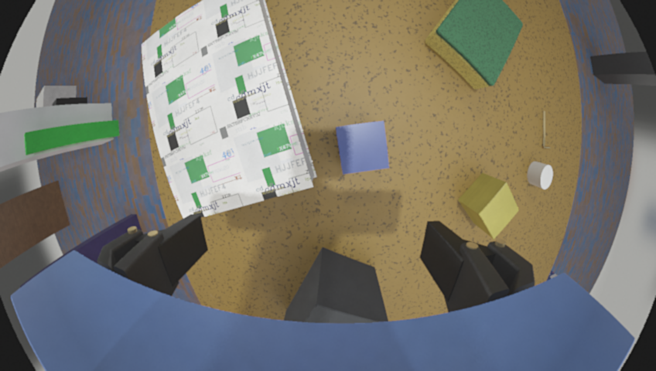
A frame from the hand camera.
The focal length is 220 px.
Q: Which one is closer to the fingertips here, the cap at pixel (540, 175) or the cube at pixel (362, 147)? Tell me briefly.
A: The cube is the nearer one.
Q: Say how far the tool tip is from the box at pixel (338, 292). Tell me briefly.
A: roughly 9.1 cm
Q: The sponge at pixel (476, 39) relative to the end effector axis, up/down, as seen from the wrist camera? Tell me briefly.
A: Estimate: 14.3 cm up.
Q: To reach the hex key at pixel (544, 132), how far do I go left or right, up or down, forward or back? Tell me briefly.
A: 28.5 cm right, 7.2 cm up and 10.3 cm forward.
